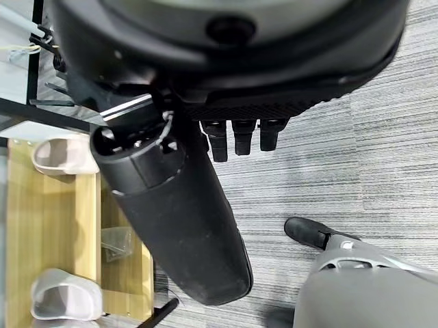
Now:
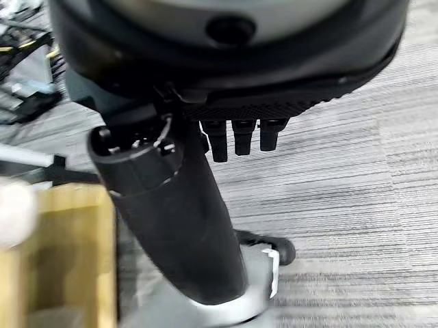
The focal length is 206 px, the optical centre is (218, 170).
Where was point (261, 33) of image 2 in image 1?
on the gripper
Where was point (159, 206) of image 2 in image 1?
on the gripper
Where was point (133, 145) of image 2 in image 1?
on the gripper
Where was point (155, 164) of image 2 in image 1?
on the gripper
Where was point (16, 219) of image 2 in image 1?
hidden
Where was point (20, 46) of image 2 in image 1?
hidden
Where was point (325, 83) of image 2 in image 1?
on the gripper
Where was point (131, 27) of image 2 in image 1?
on the gripper
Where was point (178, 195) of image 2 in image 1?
on the gripper
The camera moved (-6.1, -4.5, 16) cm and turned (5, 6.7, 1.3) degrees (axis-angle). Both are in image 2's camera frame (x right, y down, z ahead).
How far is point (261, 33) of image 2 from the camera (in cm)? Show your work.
In image 1: it moves with the camera, so can't triangulate
Depth by eye ≈ 3.7 cm
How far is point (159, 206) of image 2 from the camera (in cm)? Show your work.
In image 1: it moves with the camera, so can't triangulate
Depth by eye ≈ 6.5 cm
